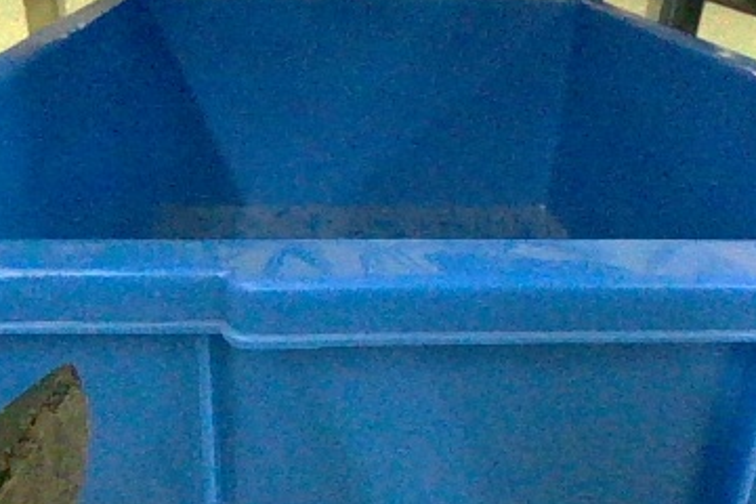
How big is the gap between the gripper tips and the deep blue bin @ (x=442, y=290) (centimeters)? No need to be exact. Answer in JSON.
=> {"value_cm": 8}
